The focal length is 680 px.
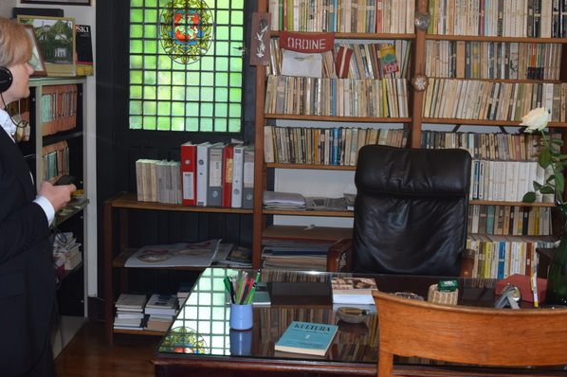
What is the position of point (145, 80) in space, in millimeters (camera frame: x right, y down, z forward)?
(-790, -622, 3860)

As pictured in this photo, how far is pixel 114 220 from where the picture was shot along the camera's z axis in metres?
3.96

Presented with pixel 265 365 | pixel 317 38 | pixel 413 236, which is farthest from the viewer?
pixel 317 38

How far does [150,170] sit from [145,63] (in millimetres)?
645

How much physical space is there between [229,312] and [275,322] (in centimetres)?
14

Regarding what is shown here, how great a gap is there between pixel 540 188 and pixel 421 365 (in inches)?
29.4

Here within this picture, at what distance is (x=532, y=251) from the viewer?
3625 millimetres

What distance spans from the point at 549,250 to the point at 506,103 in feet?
3.38

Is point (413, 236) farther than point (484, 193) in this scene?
No

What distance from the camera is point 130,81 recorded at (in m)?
3.87

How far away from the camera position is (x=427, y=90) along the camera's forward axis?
359cm

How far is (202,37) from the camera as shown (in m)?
3.81

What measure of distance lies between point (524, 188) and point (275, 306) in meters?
2.10

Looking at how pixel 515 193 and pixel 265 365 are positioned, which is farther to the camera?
pixel 515 193

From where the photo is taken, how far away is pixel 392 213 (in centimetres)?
298

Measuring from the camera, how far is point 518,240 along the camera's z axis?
367cm

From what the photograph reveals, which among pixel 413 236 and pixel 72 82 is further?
pixel 72 82

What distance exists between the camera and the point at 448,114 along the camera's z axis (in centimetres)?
362

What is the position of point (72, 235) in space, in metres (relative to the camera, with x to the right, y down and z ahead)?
(-1.14, 0.25, 3.67)

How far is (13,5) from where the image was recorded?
3.72 meters

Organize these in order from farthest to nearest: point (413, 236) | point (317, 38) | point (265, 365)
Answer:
point (317, 38) → point (413, 236) → point (265, 365)

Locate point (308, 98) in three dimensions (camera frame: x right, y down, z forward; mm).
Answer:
(133, -480, 3597)

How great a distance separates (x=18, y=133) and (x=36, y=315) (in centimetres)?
135
